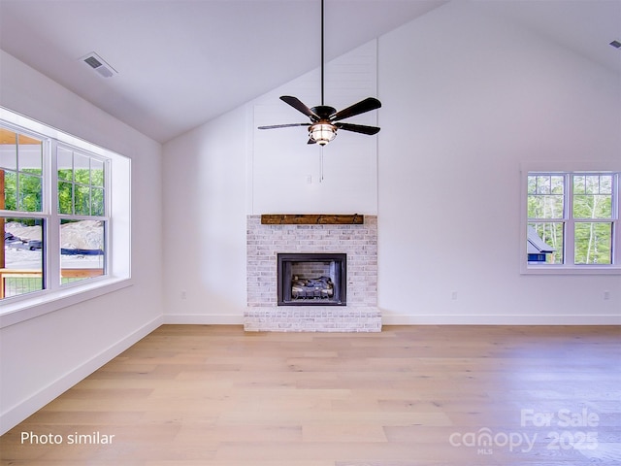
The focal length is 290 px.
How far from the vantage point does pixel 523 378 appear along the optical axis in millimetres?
2586

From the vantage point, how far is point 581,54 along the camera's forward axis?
12.9 ft

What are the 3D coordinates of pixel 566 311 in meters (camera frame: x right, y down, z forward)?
(3.57, 1.09, 4.01)

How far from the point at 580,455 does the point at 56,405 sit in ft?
11.7

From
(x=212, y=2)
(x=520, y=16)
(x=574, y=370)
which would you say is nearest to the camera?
(x=212, y=2)

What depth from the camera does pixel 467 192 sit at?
3992 millimetres

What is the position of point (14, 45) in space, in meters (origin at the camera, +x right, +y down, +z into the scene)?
(-1.92, -1.22, 1.86)

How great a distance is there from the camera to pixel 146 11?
2072 mm

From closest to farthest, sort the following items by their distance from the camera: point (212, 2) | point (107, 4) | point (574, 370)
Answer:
point (107, 4) < point (212, 2) < point (574, 370)

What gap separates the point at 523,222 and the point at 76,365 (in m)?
5.36

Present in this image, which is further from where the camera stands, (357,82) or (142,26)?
(357,82)

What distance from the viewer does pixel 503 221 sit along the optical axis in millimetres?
3996

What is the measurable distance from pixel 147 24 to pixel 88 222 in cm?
199

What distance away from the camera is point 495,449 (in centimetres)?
179

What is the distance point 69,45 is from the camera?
2.03 metres

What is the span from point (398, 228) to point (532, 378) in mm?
2122

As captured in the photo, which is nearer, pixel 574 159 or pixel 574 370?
pixel 574 370

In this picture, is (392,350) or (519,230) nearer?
(392,350)

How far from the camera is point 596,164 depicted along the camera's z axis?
3979mm

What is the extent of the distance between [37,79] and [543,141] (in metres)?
5.58

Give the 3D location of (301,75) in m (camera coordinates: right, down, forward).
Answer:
(-0.13, -2.17, 3.94)

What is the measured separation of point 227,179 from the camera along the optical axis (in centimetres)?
399

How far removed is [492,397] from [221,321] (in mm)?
3183
